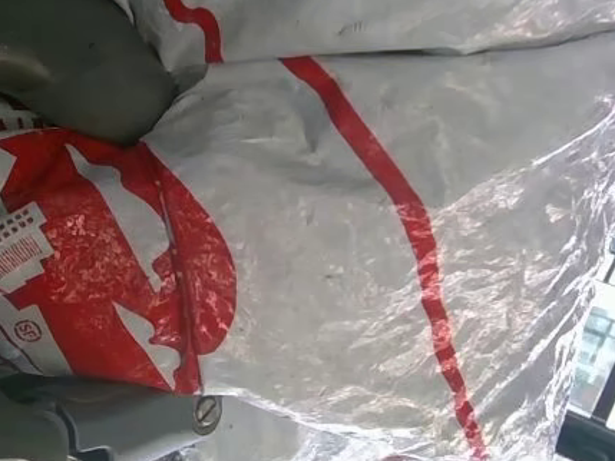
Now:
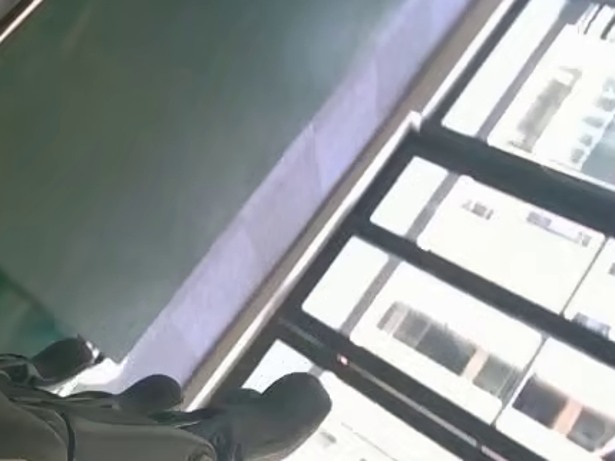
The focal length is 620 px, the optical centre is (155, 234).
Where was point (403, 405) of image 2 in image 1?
out of view
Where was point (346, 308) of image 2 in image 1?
out of view
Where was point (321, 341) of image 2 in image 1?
out of view
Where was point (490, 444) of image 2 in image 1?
out of view
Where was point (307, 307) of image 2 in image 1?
out of view
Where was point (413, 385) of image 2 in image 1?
out of view
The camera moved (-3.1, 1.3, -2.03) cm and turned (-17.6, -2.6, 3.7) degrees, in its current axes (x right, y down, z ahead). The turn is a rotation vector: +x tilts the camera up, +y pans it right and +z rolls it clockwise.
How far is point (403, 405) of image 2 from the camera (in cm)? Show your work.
Match in image 1: out of view, so can't triangulate
Depth ≈ 238.6 cm
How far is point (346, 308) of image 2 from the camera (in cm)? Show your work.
Match in image 1: out of view, so can't triangulate
Depth ≈ 263.6 cm
